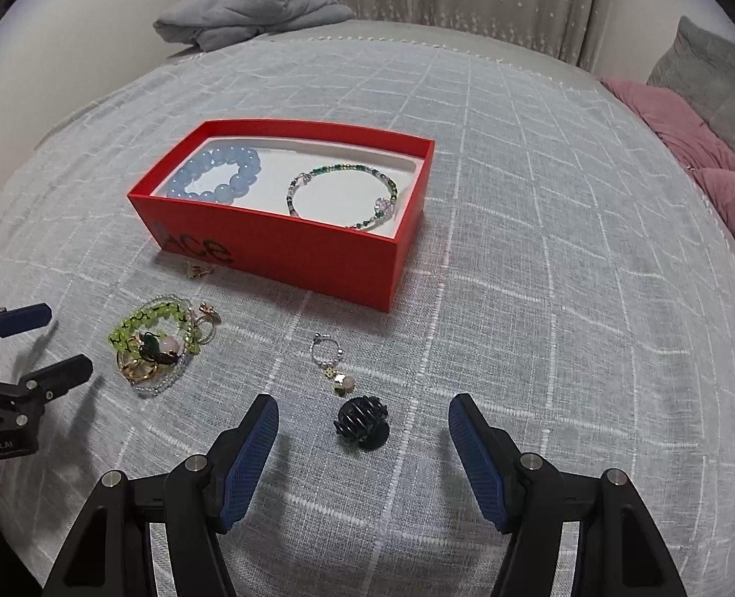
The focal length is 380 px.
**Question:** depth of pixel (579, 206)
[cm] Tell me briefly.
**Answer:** From the viewpoint of this photo, pixel (579, 206) is 23.0 cm away.

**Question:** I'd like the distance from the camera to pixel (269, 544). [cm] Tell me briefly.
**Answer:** The z-distance from the camera to pixel (269, 544) is 10.5 cm.

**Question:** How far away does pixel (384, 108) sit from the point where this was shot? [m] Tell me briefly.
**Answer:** Relative to the camera, pixel (384, 108) sits at a depth of 0.346 m.

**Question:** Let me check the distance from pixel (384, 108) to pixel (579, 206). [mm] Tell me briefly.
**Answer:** The direct distance between pixel (384, 108) and pixel (579, 206) works out to 244 mm.

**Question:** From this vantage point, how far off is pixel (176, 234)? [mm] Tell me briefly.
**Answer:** Measured from the camera, pixel (176, 234) is 173 mm away.

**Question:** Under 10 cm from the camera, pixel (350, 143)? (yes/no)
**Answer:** no

